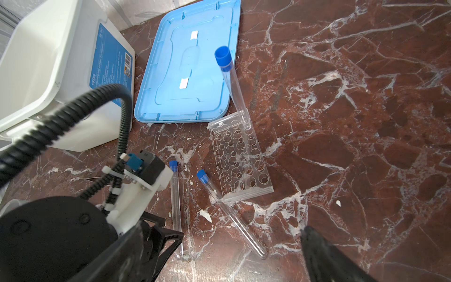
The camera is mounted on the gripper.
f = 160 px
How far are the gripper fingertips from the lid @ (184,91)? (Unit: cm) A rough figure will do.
33 cm
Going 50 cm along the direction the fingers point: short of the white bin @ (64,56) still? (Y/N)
N
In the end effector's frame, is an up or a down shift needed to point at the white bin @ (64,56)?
up
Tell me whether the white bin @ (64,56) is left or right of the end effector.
left
